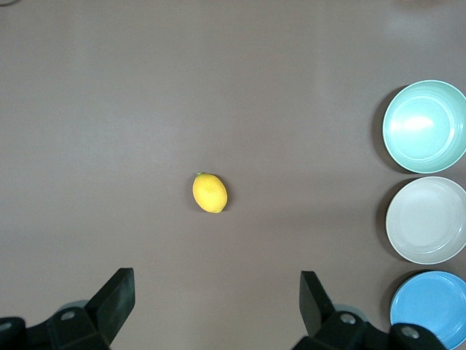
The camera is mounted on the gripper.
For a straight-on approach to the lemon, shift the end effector 4.2 cm to the left and 0.0 cm up.
